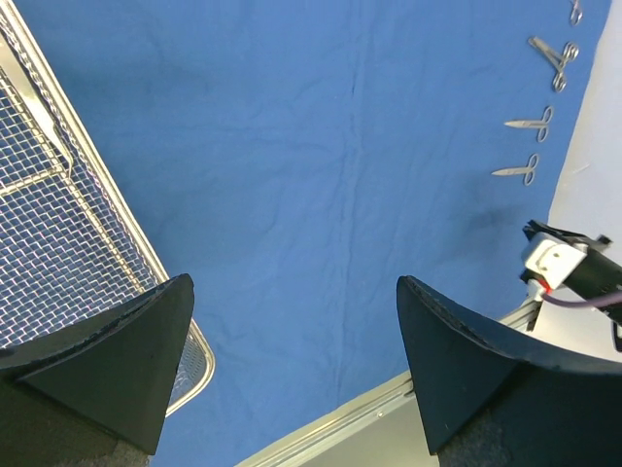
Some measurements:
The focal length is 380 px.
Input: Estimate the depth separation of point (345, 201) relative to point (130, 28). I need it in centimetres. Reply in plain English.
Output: Roughly 16.1 centimetres.
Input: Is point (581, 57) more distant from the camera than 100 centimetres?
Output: No.
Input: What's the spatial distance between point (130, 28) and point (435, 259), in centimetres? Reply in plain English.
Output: Somewhere around 45.7 centimetres.
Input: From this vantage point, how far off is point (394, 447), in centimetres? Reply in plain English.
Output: Close to 66.6 centimetres.
